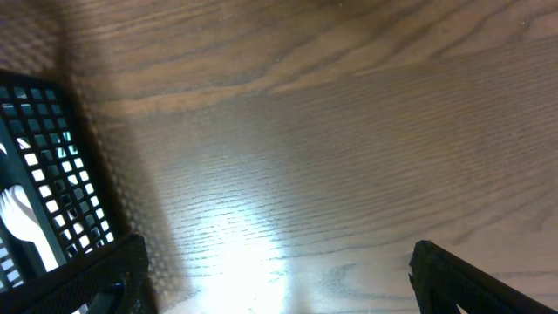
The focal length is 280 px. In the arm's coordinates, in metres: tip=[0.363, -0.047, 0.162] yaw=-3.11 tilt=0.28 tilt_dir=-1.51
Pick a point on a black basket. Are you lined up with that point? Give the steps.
Black basket: at (55, 168)
Spot straight below the gripper: (278, 165)
Gap right in the picture: about -0.174 m
Gap up in the picture: about 0.004 m
Picture right, in the arm's axes = (cos(yaw), sin(yaw)) = (cos(-3.11), sin(-3.11)) = (-1.000, -0.032)
Picture up, in the arm's axes = (-sin(yaw), cos(yaw)) = (0.032, -1.000)
Move = gap right * picture right + gap up * picture up = -0.174 * (-1.000, -0.032) + 0.004 * (0.032, -1.000) = (0.174, 0.002) m
Goal = tip + move = (0.363, -0.047) + (0.174, 0.002) = (0.537, -0.045) m
Distance to move = sqrt(0.174^2 + 0.002^2) = 0.174 m
Lined up (within 0.02 m)? 0.174 >= 0.02, so no
